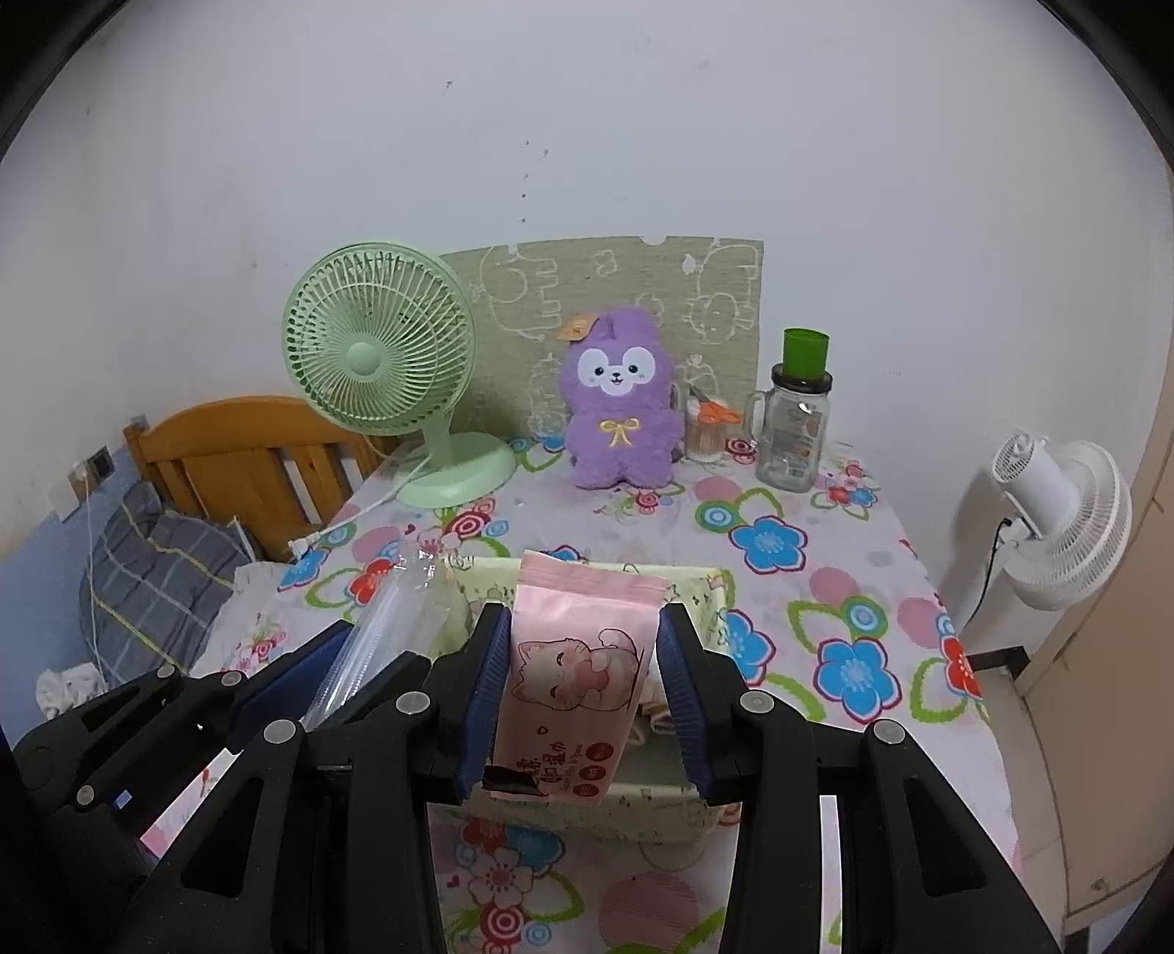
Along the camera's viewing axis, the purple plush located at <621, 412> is 49.9 cm out.
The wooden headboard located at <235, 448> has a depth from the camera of 72.0 cm.
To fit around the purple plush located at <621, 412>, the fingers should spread 13.1 cm.
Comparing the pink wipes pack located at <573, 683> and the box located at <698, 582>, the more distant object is the box.
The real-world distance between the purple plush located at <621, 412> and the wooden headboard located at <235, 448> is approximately 78.5 cm.
